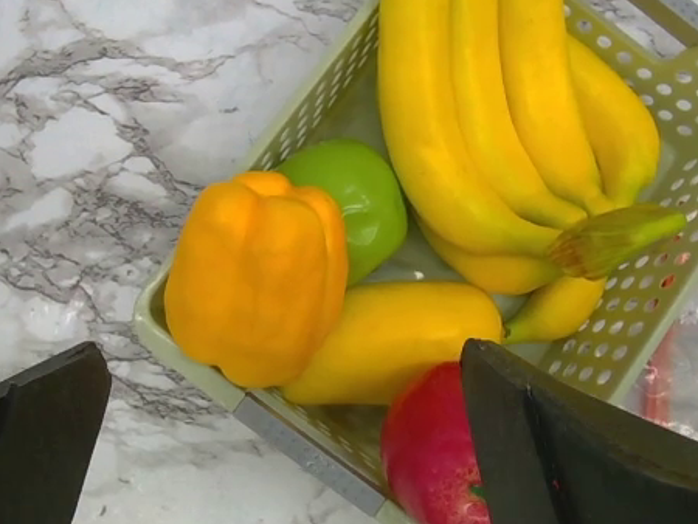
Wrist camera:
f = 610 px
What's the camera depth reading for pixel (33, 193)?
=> 13.3 inches.
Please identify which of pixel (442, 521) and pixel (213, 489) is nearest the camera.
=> Pixel (442, 521).
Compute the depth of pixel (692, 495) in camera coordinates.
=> 2.5 inches.
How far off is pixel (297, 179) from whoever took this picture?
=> 11.3 inches.
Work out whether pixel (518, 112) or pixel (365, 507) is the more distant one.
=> Pixel (518, 112).
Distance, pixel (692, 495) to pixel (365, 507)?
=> 8.9 inches.
